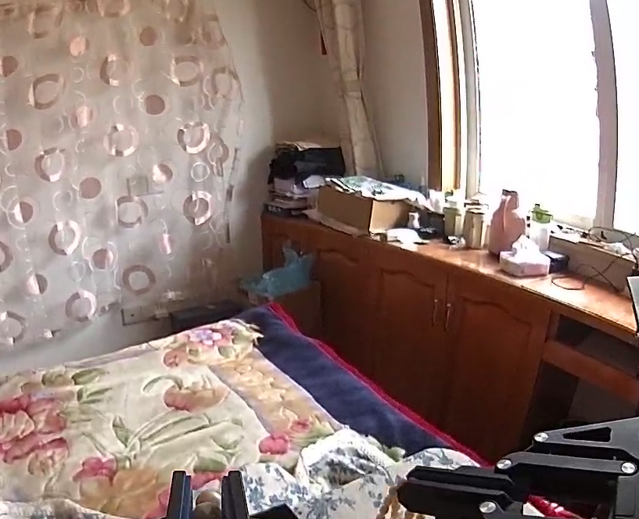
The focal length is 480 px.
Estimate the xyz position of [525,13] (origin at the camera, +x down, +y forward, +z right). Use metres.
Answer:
(-1.042, 1.678, 0.895)

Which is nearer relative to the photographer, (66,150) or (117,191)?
(66,150)

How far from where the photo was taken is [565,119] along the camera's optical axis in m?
1.666

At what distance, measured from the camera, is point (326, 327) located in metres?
2.136

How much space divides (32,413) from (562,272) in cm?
172.6

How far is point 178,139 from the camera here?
6.782ft

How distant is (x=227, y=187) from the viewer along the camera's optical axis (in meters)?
2.270

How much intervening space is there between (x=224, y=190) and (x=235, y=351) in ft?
3.457

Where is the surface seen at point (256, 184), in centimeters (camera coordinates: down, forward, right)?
(-37.6, 238.2, -29.9)

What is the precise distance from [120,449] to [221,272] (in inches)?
56.26

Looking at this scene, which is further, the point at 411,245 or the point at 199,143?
the point at 199,143

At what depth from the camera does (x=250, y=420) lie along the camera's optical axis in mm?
1060

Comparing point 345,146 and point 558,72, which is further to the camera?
point 345,146

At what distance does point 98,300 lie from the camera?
198.7 cm

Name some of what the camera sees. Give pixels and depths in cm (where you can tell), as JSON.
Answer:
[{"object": "bed", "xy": [83, 421], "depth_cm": 100.1}, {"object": "wood-framed window", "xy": [608, 93]}]

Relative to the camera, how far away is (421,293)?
169.7 centimetres

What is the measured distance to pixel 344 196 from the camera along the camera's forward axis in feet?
6.497

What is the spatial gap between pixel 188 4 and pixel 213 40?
217 mm
